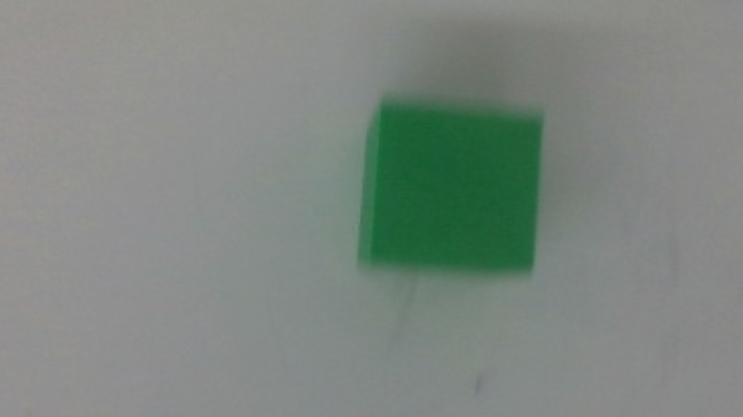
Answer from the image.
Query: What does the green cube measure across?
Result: 0.052 m
